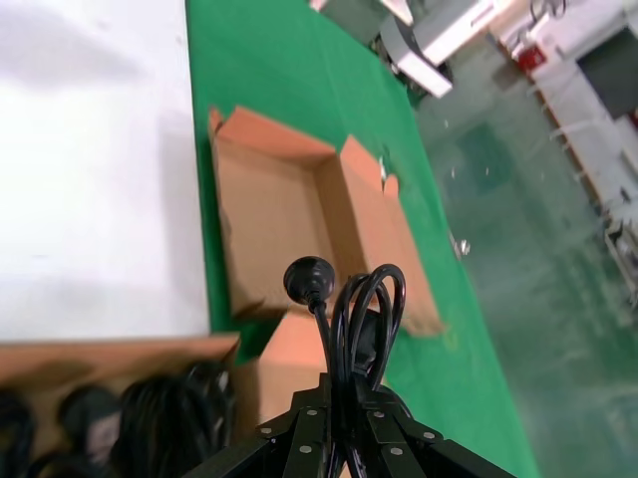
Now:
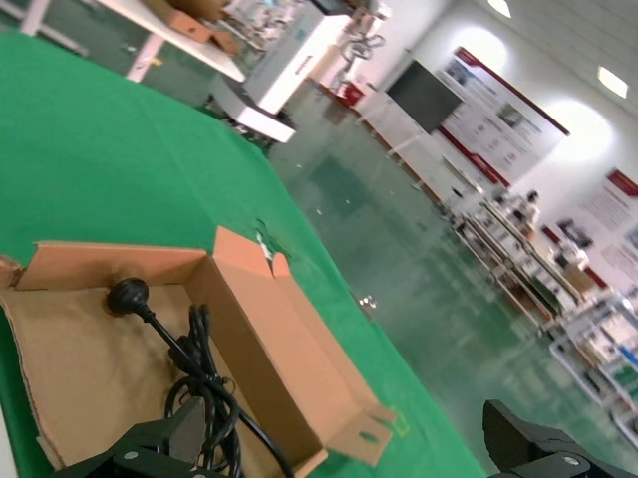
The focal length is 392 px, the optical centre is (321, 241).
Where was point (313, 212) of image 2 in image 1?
[448, 175]
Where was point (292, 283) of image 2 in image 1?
[397, 204]
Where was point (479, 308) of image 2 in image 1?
[605, 328]
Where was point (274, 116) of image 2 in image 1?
[435, 67]
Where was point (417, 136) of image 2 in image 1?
[597, 120]
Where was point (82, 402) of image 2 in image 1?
[237, 212]
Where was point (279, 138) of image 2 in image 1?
[434, 91]
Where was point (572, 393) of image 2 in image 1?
out of view
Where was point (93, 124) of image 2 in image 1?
[278, 40]
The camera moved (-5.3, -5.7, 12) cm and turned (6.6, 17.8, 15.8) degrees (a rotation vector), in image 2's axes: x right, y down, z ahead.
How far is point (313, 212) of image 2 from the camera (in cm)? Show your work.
Match in image 1: (448, 175)
Lens distortion: small
Without the rotation = (448, 175) rotated by (-6.6, -17.8, -15.8) degrees = (307, 208)
Shift in x = 307 - 313 = -6 px, too small to triangulate
Depth: about 330.8 cm
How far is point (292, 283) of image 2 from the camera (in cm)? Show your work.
Match in image 1: (397, 204)
Lens distortion: small
Without the rotation = (397, 204) rotated by (-6.6, -17.8, -15.8) degrees = (269, 247)
Shift in y = 247 - 283 = -36 px
Pixels from centre = 247 - 241 = 6 px
Depth = (focal length * move down - pixels from centre * move ahead) / shift = (392 * (-5.7) - 6 * 12) / (-36) = (-2234.4 - 72) / (-36) = -2306.4 / (-36) = 64.1 cm
